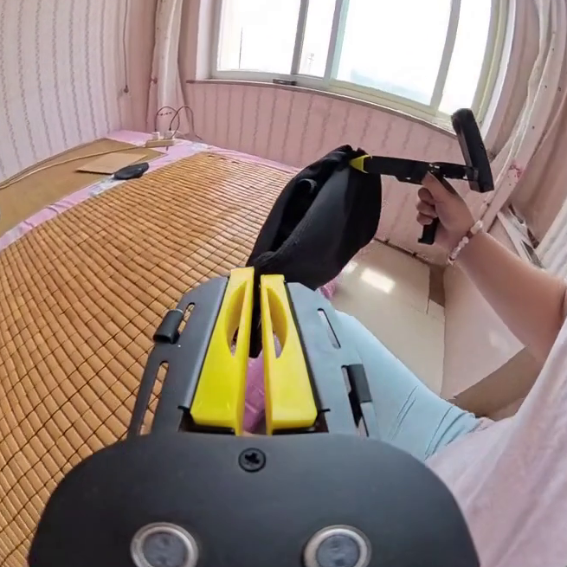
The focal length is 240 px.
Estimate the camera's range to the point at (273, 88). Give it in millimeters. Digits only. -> 1524
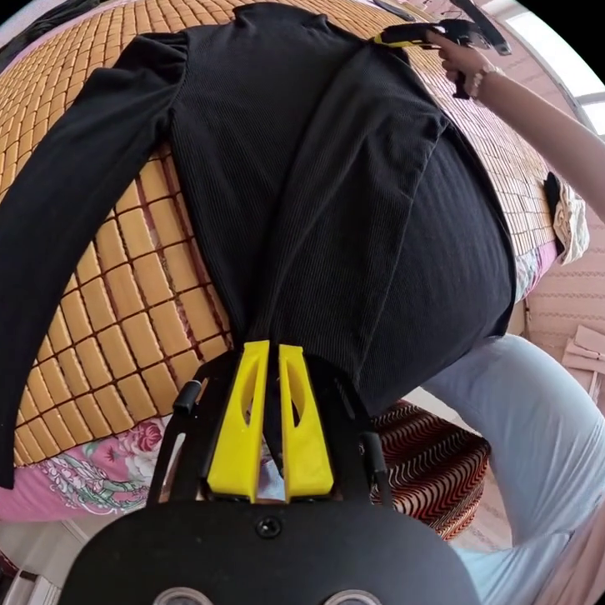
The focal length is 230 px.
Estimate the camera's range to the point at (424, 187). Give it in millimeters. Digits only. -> 272
